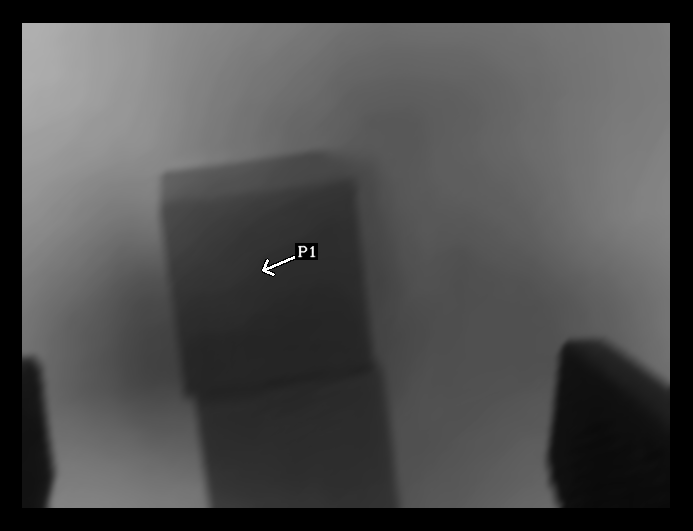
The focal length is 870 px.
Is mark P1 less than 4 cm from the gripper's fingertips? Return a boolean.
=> False
